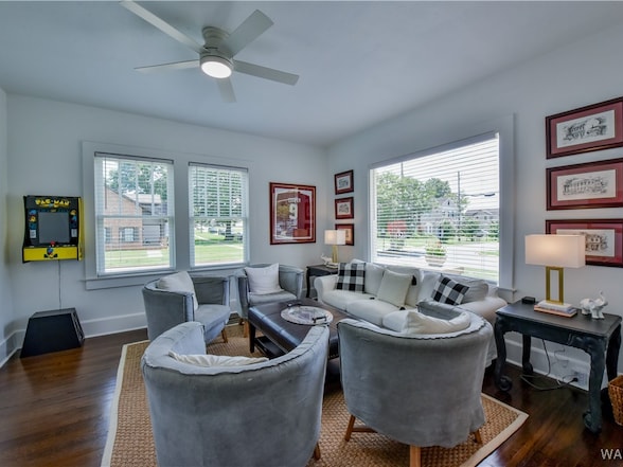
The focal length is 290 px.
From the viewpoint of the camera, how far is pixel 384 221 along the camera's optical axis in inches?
166

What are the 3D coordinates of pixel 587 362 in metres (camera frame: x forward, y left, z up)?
(2.28, -2.22, -1.04)

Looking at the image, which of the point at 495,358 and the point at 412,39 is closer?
the point at 412,39

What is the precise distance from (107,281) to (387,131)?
4149 millimetres

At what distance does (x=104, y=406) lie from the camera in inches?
84.3

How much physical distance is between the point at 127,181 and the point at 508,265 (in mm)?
4475

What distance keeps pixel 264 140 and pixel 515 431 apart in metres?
4.46

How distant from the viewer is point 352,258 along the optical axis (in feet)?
15.4

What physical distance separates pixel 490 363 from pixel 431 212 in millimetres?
1729

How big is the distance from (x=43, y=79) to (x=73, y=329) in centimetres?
256

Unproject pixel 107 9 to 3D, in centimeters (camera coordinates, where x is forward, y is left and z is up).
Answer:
(190, 134, 148)

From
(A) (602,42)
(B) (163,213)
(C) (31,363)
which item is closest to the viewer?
(A) (602,42)

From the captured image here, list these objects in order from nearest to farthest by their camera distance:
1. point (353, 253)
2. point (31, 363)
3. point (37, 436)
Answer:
point (37, 436) < point (31, 363) < point (353, 253)

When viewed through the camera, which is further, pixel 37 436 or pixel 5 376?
pixel 5 376

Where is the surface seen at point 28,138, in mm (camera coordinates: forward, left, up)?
(3192, 3132, 1054)

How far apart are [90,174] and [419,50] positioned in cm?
380

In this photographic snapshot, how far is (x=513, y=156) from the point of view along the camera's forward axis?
271 cm

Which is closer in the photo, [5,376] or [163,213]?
[5,376]

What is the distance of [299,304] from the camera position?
3015 mm

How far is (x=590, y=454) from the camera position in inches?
64.2

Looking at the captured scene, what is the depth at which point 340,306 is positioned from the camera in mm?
3395

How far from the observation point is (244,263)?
4.52m

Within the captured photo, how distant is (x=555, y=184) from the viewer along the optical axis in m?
2.46
